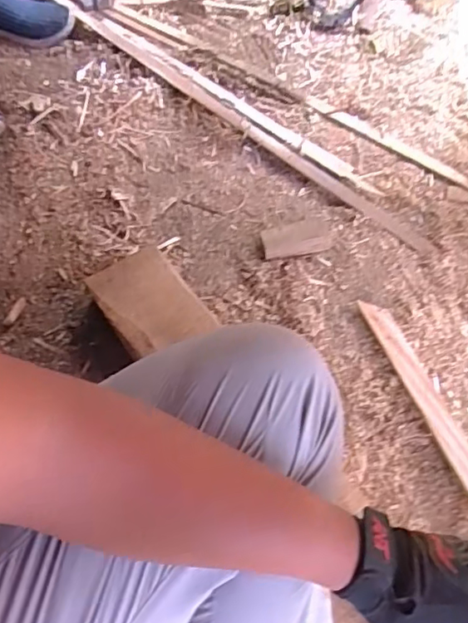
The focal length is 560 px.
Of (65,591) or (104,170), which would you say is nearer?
(65,591)

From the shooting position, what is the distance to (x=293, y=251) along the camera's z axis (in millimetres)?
860

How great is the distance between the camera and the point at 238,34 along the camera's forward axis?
1.17m

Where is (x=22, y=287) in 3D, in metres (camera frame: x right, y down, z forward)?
(-0.318, -0.034, 0.854)

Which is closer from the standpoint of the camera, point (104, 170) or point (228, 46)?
point (104, 170)

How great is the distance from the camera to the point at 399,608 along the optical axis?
0.36m

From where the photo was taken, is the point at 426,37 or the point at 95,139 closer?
the point at 95,139

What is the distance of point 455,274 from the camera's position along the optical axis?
0.85m

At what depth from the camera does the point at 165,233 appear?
902 millimetres

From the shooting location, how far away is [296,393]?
43.8 centimetres

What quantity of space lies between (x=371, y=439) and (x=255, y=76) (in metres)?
0.73

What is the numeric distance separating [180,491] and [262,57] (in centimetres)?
98.4

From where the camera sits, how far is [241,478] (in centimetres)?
35.6

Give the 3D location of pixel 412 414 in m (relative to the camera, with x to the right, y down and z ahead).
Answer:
(0.236, 0.137, 0.725)

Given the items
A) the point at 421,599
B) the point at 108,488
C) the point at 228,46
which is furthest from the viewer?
the point at 228,46

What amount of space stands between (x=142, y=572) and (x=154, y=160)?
30.17 inches

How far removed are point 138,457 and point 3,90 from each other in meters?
0.95

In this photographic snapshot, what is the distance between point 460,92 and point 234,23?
18.43 inches

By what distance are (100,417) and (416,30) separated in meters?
1.16

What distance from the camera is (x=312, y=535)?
0.36m

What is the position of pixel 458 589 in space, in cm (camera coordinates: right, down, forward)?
(15.1, 18.6, 35.7)

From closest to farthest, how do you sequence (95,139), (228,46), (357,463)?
(357,463), (95,139), (228,46)

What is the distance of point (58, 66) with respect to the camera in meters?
1.10
